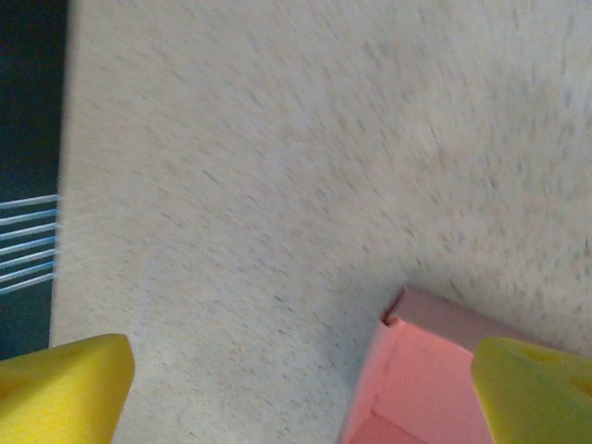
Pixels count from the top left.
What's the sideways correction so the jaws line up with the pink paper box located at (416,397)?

7.3cm to the right

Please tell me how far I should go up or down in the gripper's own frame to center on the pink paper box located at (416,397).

12.6cm down

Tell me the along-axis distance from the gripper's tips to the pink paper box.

8.3cm

